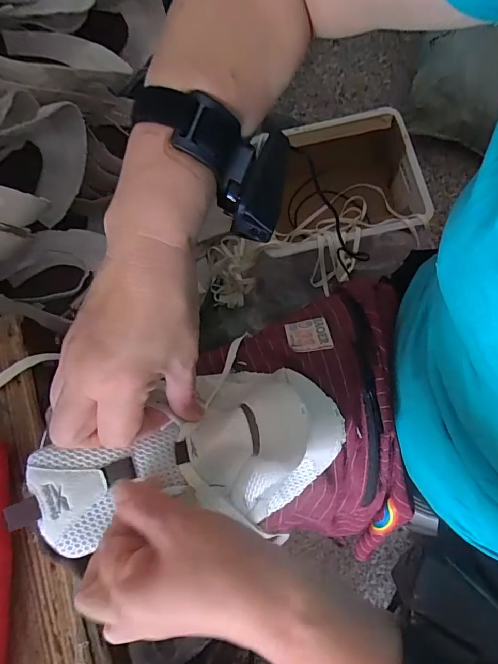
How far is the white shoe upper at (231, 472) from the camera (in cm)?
31.5
